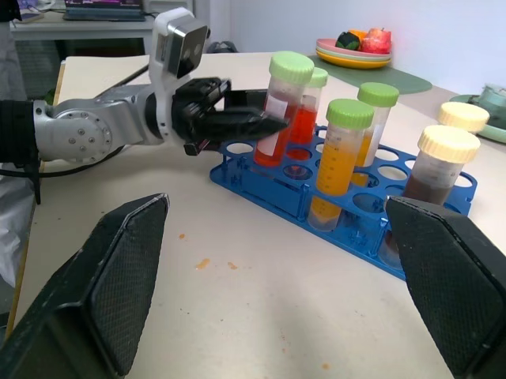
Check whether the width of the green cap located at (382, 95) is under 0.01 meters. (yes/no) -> no
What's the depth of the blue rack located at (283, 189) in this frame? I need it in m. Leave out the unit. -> 0.284
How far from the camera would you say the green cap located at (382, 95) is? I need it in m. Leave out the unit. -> 0.261
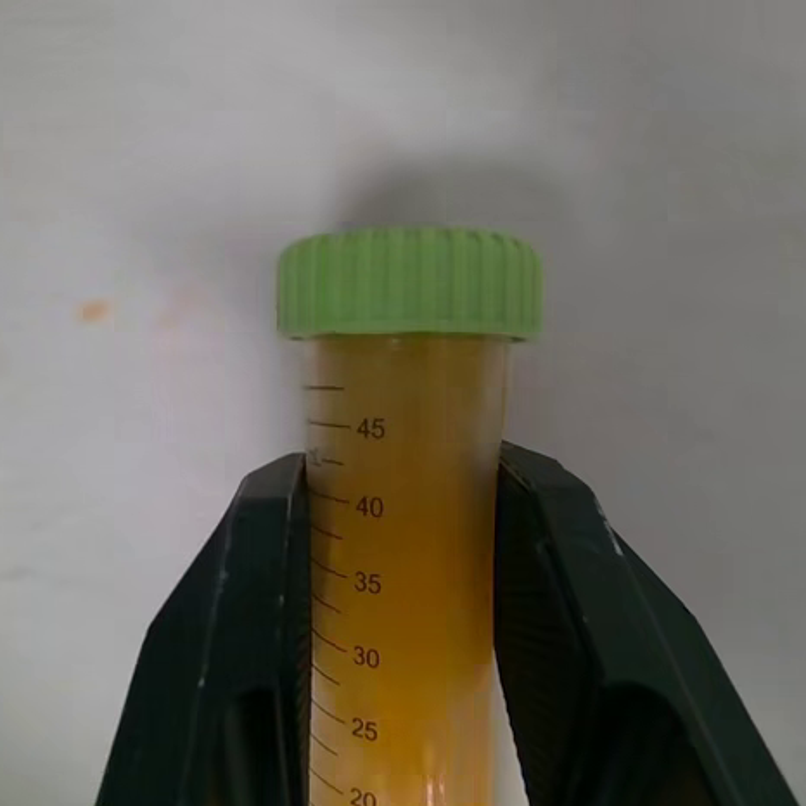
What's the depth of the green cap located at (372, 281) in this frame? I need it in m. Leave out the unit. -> 0.077
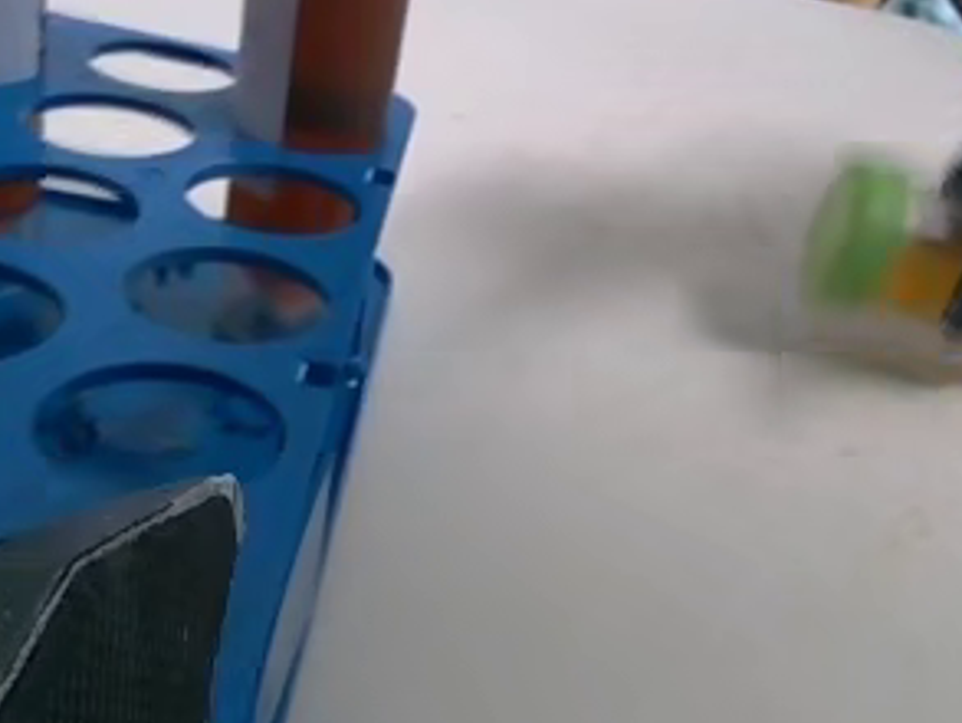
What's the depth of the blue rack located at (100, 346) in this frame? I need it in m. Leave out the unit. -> 0.164
